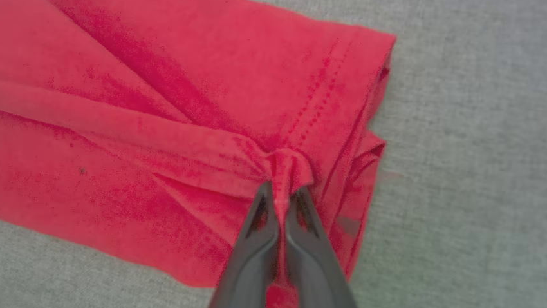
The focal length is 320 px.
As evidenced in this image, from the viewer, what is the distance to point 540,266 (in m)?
0.10

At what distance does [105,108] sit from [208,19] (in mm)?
54

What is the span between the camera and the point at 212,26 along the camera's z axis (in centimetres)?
12.7

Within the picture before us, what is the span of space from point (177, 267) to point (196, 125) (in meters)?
0.06

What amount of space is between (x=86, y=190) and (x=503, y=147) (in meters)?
0.17

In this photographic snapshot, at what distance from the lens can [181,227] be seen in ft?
0.41

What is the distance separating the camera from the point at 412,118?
0.12 meters

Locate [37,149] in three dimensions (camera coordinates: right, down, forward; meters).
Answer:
(-0.105, -0.002, 0.139)

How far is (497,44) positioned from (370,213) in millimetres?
82

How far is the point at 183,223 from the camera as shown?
0.409ft

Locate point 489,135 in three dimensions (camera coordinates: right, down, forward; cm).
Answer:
(7.9, -0.7, 11.3)

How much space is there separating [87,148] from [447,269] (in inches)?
5.93

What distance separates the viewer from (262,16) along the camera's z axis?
124 millimetres

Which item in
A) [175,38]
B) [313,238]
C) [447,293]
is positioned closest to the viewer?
[313,238]

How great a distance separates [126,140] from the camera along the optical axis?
0.409 feet

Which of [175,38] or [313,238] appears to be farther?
[175,38]

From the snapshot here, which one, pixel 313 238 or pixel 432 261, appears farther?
pixel 432 261

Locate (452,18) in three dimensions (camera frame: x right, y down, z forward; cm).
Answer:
(7.1, -5.4, 12.4)

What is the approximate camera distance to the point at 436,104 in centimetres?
11.8

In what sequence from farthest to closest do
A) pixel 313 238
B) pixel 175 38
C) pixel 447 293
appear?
pixel 175 38 → pixel 447 293 → pixel 313 238

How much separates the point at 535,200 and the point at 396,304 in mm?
62

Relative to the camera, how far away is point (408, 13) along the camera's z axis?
12.7 cm

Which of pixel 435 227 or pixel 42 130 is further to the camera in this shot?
pixel 42 130
